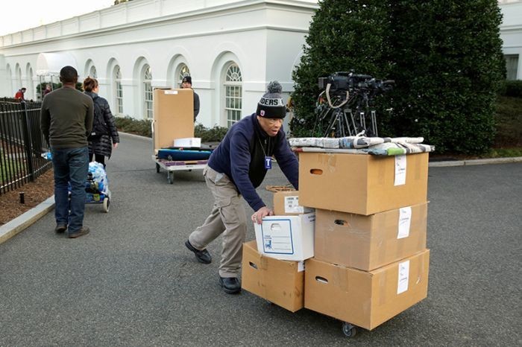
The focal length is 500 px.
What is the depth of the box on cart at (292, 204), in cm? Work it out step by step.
Endpoints: (273, 211), (314, 210)
Actual span ≈ 33.6 cm
Span in the image = √((314 − 273)² + (211 − 210)²) = 41 px
Distance = focal length × actual span ÷ span in the image = 500 × 33.6 ÷ 41 = 409.8 cm
